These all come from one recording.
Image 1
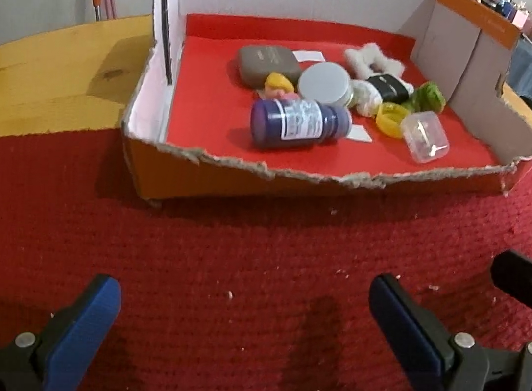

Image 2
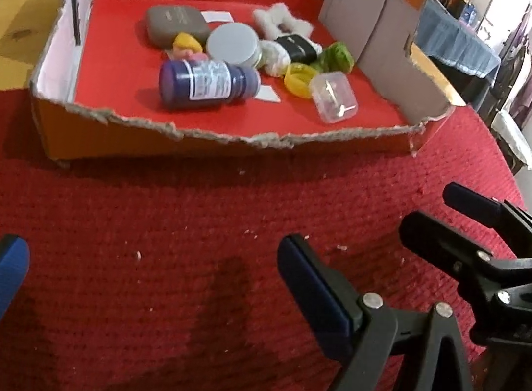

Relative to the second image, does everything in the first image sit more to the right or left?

Right.

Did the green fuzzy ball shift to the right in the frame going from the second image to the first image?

Yes.

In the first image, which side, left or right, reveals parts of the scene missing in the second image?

Left.

